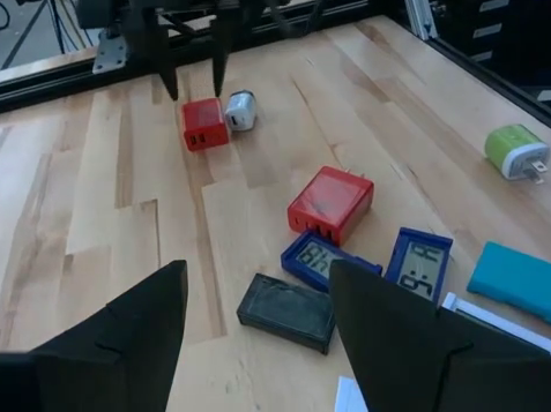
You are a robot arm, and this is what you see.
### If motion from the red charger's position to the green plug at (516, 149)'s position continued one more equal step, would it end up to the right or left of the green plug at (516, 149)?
Right.

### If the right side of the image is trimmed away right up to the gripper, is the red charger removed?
Yes.

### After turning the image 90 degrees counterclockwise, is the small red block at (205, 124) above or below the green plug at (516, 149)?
Below.

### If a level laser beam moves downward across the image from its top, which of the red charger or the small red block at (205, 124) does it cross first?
The small red block.

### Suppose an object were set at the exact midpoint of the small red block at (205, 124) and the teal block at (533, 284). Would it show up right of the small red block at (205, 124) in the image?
Yes.

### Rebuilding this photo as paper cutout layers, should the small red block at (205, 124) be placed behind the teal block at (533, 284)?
Yes.

